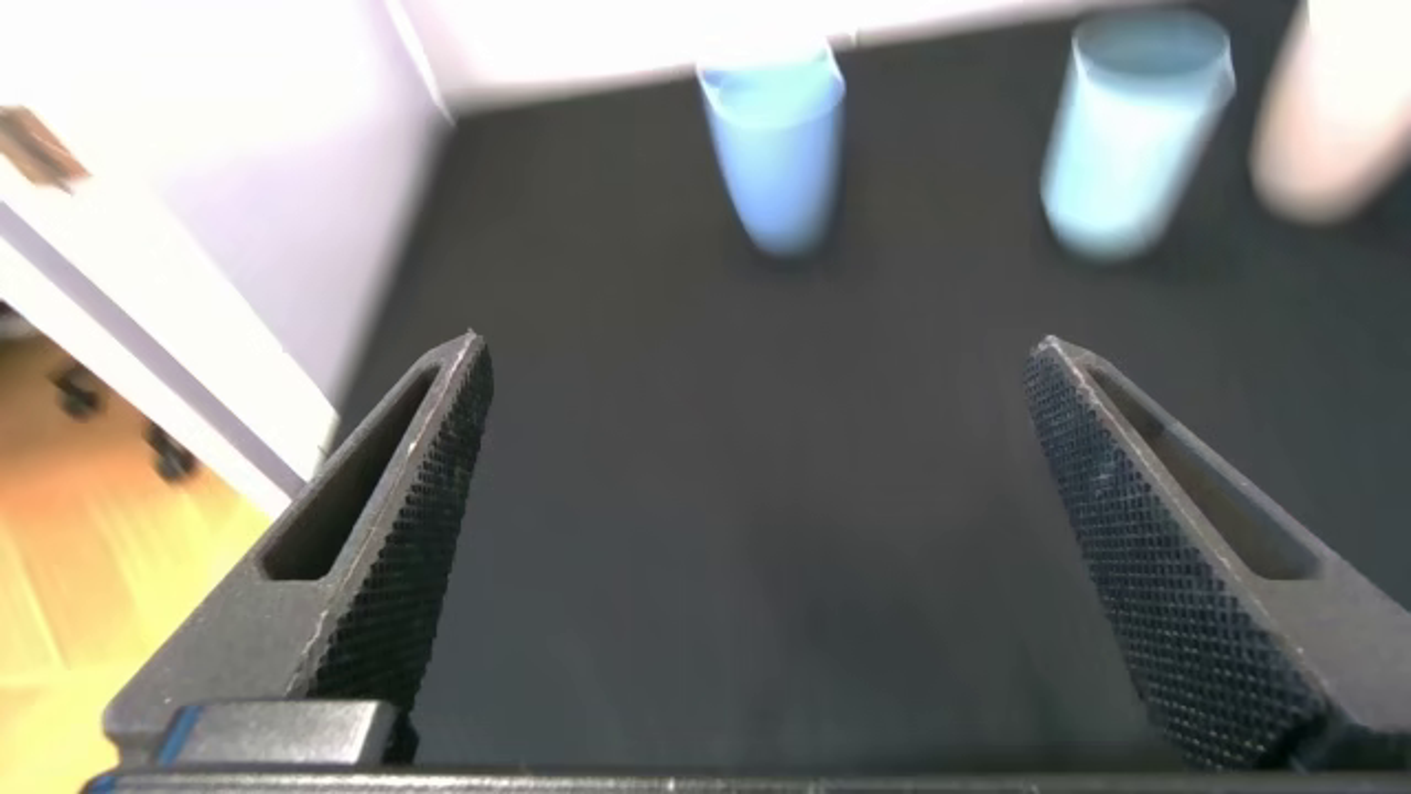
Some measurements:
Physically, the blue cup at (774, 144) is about 128 millimetres in length.
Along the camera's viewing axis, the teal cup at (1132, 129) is 360 millimetres out.
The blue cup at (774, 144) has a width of 72 millimetres.
